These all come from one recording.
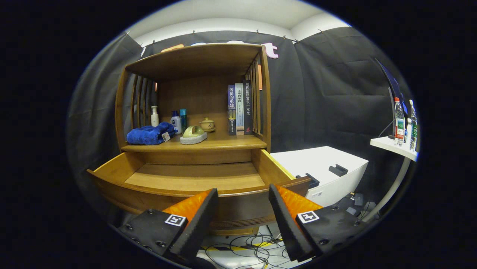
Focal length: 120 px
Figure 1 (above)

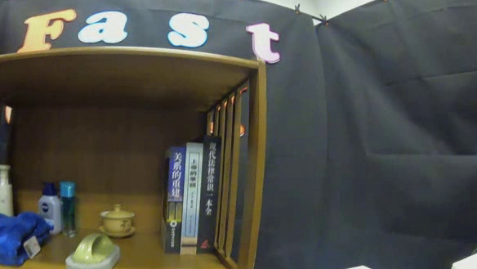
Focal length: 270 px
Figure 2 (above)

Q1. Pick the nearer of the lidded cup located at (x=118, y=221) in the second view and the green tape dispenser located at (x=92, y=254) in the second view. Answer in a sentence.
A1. For the lidded cup located at (x=118, y=221) in the second view versus the green tape dispenser located at (x=92, y=254) in the second view, closer to the camera is the green tape dispenser.

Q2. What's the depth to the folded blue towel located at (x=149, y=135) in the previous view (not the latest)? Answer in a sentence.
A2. The distance from the camera to the folded blue towel located at (x=149, y=135) in the previous view (not the latest) comes out to 34.9 centimeters.

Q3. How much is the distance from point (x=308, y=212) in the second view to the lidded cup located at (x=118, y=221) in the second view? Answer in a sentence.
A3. Between point (x=308, y=212) in the second view and the lidded cup located at (x=118, y=221) in the second view, the distance is 95.2 centimeters.

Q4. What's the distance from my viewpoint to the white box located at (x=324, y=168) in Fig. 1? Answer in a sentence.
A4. The white box located at (x=324, y=168) in Fig. 1 lies at roughly 42.4 centimeters from the camera.

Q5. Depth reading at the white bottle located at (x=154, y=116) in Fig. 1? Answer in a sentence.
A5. The depth at the white bottle located at (x=154, y=116) in Fig. 1 is 53.1 centimeters.

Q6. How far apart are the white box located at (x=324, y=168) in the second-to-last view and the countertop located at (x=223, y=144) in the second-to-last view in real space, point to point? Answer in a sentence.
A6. The direct distance between the white box located at (x=324, y=168) in the second-to-last view and the countertop located at (x=223, y=144) in the second-to-last view works out to 43.0 centimeters.

